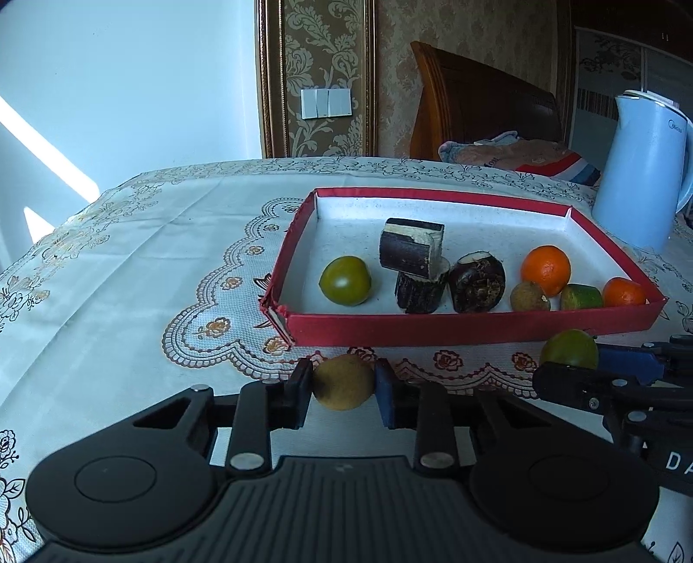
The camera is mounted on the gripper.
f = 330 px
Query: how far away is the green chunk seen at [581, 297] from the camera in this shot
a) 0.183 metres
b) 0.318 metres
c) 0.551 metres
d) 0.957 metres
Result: a
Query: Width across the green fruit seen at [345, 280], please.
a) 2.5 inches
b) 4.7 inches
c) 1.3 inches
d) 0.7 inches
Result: c
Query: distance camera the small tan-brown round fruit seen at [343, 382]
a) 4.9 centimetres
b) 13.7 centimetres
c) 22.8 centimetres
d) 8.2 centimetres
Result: b
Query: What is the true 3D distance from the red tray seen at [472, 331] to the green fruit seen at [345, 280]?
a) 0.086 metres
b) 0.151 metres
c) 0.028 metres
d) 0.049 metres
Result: a
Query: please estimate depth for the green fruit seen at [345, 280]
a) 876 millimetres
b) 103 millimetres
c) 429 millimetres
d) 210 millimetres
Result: d
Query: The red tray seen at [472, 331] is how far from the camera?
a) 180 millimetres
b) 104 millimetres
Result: a
